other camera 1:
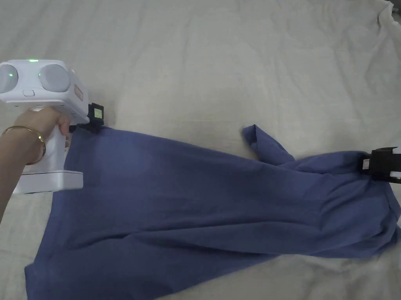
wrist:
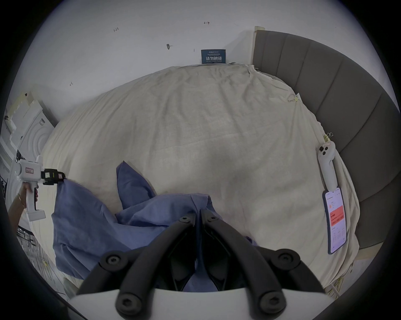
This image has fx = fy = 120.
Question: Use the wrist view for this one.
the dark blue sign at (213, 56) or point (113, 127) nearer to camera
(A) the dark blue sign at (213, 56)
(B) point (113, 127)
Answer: (B)

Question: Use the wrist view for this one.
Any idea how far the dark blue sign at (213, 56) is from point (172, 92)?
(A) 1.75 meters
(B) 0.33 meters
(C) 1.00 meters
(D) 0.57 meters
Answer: (D)

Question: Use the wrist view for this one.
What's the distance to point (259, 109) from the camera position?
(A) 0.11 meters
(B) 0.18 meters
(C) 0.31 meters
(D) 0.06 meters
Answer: (C)

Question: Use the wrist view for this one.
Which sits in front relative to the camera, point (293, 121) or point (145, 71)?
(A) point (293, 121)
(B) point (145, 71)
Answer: (A)

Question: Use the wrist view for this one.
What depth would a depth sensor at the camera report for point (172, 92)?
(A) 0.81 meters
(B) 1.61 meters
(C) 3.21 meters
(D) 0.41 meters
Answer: (D)

